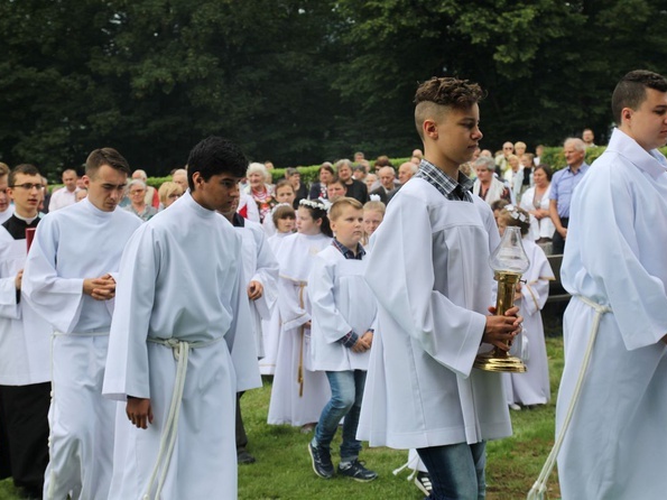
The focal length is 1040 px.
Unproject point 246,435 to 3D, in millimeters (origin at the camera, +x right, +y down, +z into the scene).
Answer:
(-764, 1620, 9053)

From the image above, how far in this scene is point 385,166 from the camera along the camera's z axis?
1756cm

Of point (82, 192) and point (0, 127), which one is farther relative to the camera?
point (0, 127)

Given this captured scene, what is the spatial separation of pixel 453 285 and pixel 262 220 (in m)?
9.63

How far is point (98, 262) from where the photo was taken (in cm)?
691

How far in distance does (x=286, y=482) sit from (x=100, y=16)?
1734 inches

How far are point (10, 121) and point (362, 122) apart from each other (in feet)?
55.9

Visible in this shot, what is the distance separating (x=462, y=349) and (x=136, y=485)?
1.99m

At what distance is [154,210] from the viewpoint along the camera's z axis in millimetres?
12822

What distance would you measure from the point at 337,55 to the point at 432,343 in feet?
152

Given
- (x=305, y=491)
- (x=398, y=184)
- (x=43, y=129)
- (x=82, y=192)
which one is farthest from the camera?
(x=43, y=129)

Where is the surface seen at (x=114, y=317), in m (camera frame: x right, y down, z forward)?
(-1.12, 0.35, 5.30)

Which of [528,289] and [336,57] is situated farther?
[336,57]

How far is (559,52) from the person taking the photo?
3855cm

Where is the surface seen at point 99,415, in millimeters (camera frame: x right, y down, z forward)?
(-1528, 1078, 6758)

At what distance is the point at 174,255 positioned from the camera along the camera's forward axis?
5.33 m

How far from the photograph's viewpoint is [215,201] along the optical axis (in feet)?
17.7

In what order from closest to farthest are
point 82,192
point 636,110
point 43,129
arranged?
1. point 636,110
2. point 82,192
3. point 43,129

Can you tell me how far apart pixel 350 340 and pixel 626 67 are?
3289 centimetres

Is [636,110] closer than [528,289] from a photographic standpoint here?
Yes

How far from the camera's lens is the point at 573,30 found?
38712mm

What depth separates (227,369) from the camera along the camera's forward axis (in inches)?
220

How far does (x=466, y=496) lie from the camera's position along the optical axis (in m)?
4.40
